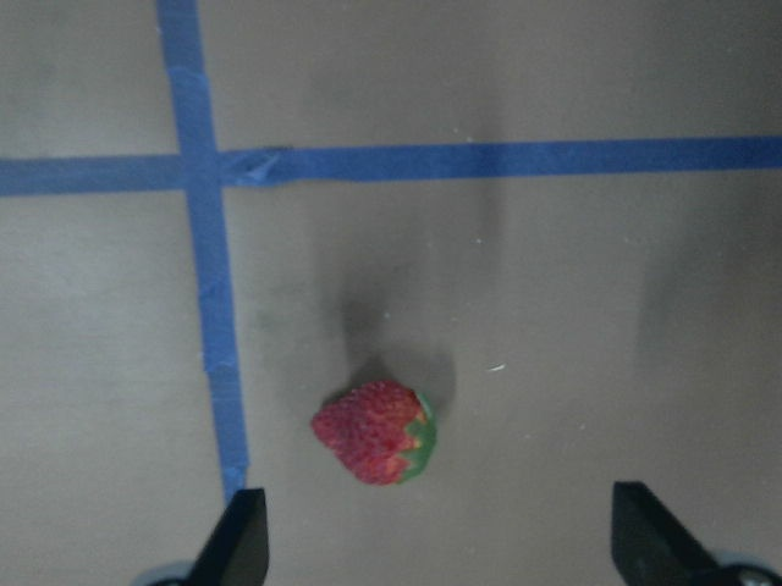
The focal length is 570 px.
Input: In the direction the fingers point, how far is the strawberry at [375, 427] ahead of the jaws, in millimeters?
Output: 8
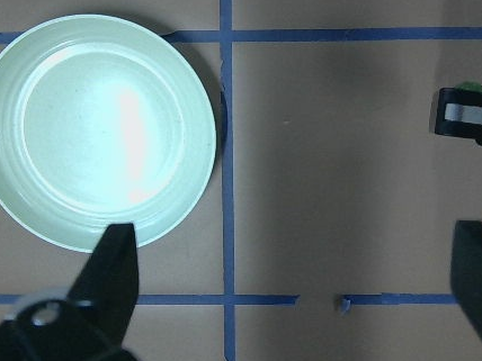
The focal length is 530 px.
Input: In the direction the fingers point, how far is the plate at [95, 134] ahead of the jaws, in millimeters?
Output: 278
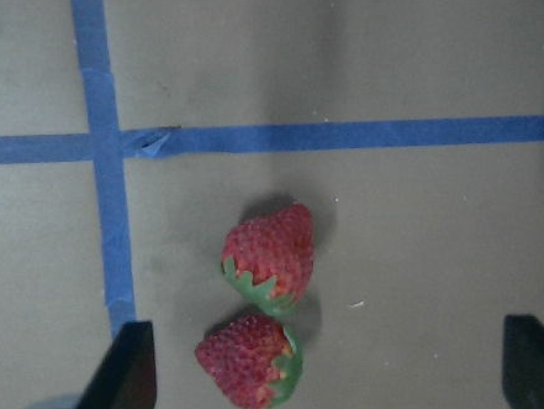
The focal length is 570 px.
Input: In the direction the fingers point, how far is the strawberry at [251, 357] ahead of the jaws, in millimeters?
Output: 36
